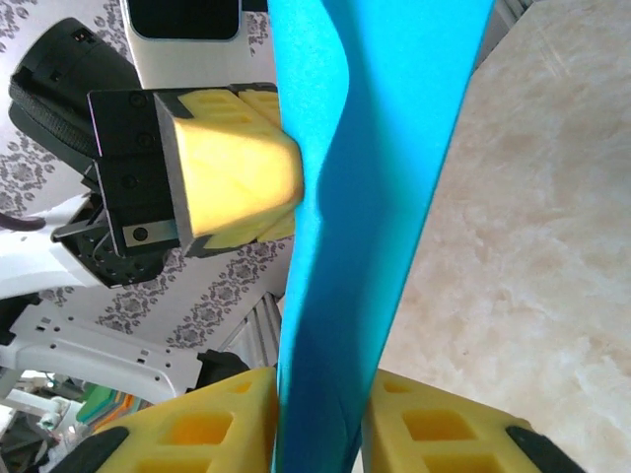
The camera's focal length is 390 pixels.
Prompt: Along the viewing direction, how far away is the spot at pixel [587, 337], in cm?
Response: Roughly 30.8 cm.

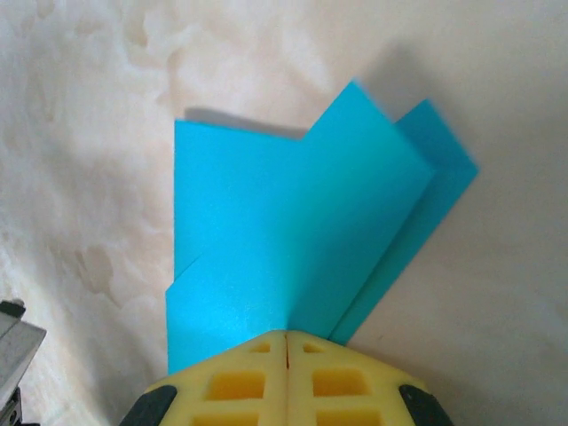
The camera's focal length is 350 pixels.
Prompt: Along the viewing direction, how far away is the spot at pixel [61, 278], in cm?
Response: Roughly 19.8 cm.

